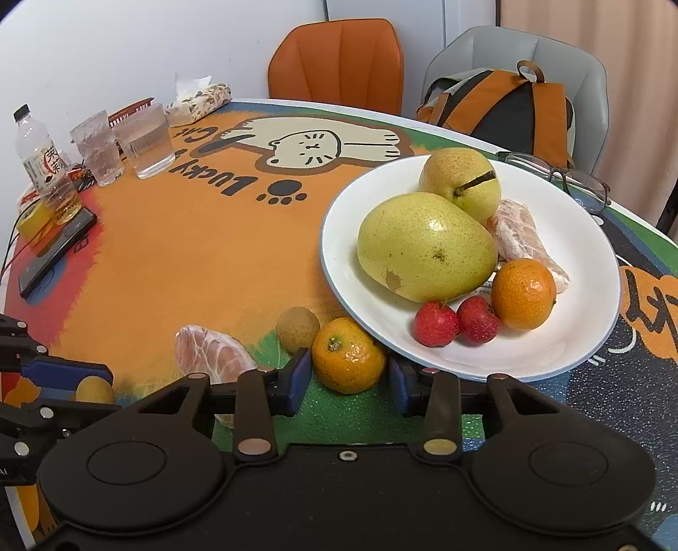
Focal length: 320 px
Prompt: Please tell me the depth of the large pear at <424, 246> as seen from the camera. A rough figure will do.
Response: about 16 cm

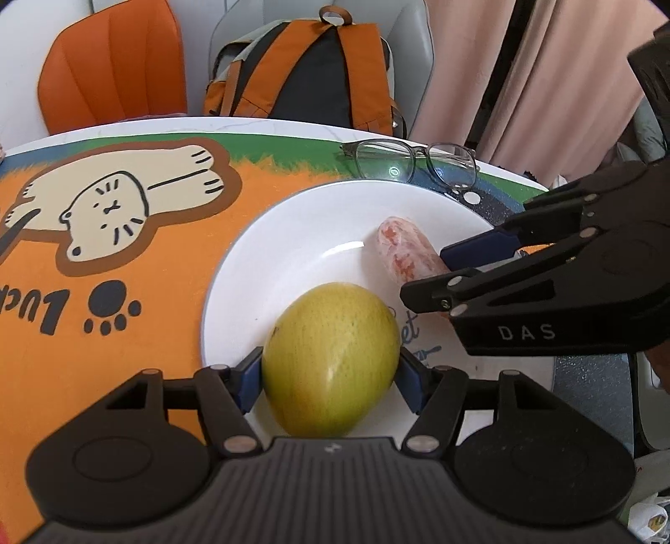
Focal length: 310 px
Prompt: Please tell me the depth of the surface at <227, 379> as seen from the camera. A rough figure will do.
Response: about 10 cm

